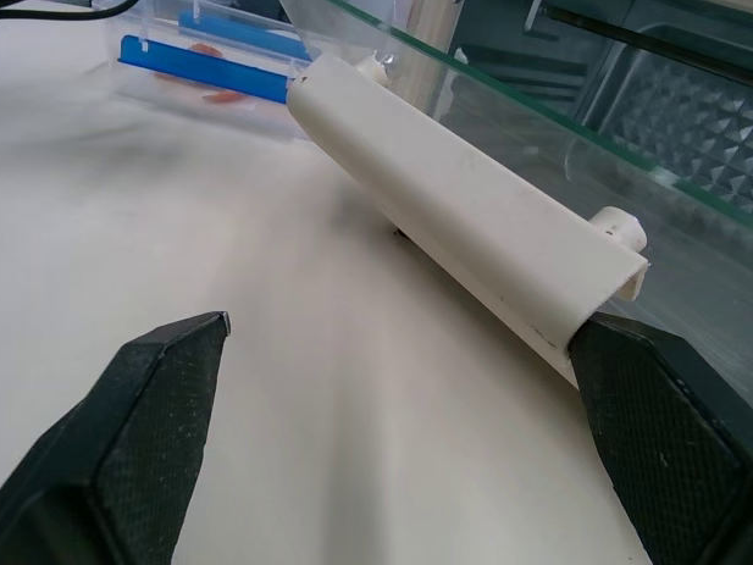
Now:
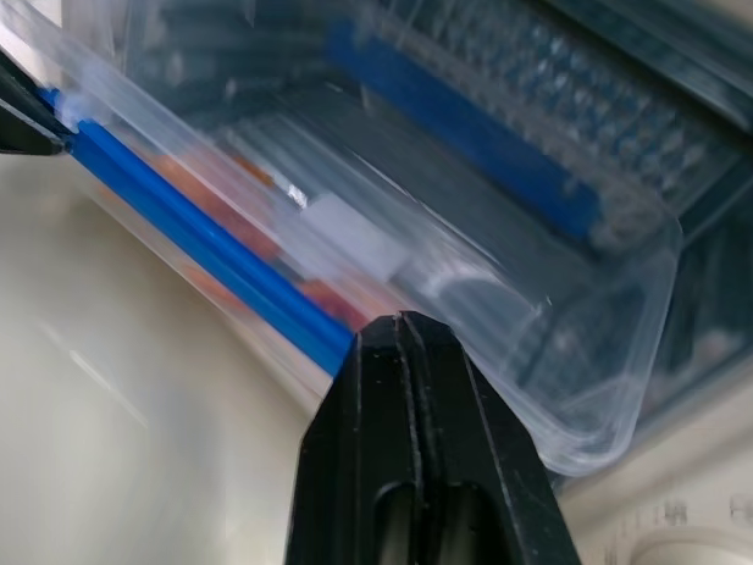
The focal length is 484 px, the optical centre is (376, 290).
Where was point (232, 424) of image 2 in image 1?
[504, 396]
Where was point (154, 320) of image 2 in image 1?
[436, 319]
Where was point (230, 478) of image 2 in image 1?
[510, 433]
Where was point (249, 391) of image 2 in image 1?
[513, 375]
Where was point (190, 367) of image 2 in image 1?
[467, 354]
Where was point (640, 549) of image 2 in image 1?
out of view
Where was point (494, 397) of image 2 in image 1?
on the gripper
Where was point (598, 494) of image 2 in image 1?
out of view
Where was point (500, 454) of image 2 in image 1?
on the gripper
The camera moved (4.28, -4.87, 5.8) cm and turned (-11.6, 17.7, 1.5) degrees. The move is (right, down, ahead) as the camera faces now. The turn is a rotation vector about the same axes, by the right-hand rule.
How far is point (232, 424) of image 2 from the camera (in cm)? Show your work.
Match in image 1: (504, 396)
Lens distortion: small
With the camera's turn undone = (504, 396) rotated by (11.6, -17.7, -1.5) degrees = (351, 293)
Parallax in y = 293 - 424 = -131 px
Pixels from centre = 293 - 290 = 3 px
Depth = (focal length * move down - pixels from centre * move ahead) / parallax = (484 * (-4.87) - 3 * 5.8) / (-131) = (-2357.08 - 17.4) / (-131) = -2374.48 / (-131) = 18.1 cm
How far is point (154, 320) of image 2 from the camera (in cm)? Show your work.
Match in image 1: (436, 319)
Lens distortion: small
With the camera's turn undone = (436, 319) rotated by (11.6, -17.7, -1.5) degrees = (284, 220)
Parallax in x = 284 - 154 = 130 px
Pixels from centre = 284 - 376 = -92 px
Depth = (focal length * move right - pixels from centre * move ahead) / parallax = (484 * 4.28 - (-92) * 5.8) / 130 = (2071.52 - (-533.6)) / 130 = 2605.12 / 130 = 20.0 cm
